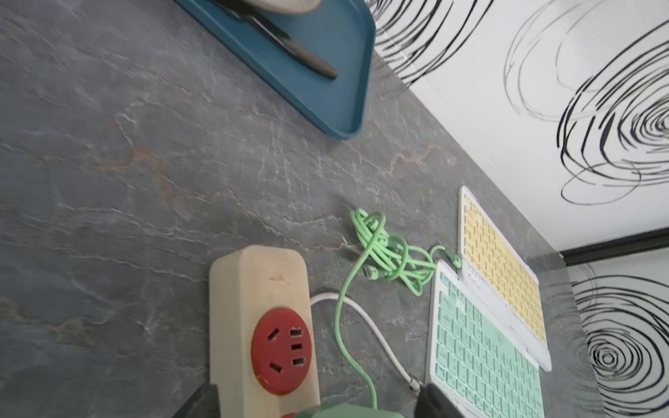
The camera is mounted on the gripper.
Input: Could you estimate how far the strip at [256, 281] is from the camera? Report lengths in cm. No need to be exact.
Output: ~15 cm.
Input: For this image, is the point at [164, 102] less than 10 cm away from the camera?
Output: Nope.
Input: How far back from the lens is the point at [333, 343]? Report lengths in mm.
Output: ~214 mm.
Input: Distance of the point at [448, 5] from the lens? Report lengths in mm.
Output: ~409 mm.
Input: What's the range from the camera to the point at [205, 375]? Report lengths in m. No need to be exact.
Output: ~0.15 m.
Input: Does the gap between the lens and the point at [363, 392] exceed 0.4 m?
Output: Nope.
